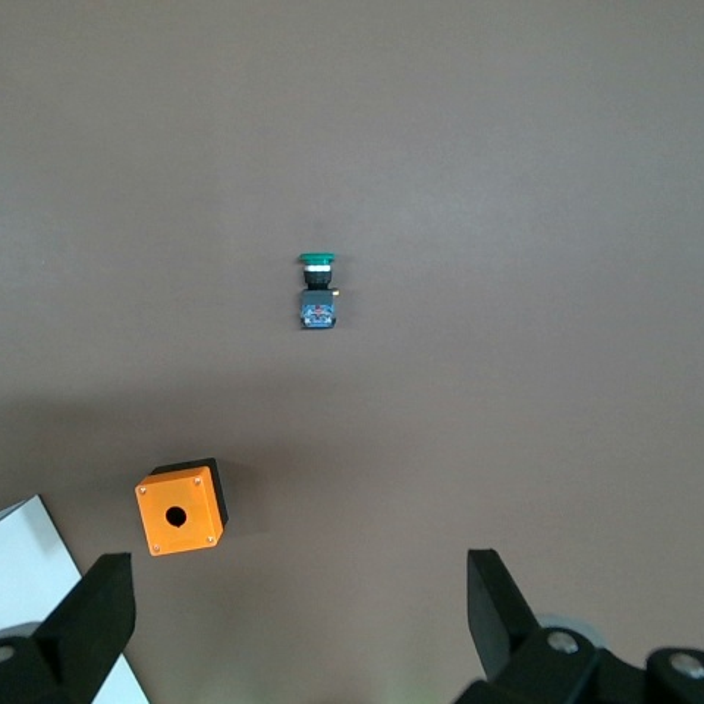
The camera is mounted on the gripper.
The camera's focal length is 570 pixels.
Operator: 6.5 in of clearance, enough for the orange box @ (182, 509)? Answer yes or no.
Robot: Yes
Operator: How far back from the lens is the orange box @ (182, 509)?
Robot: 597 mm
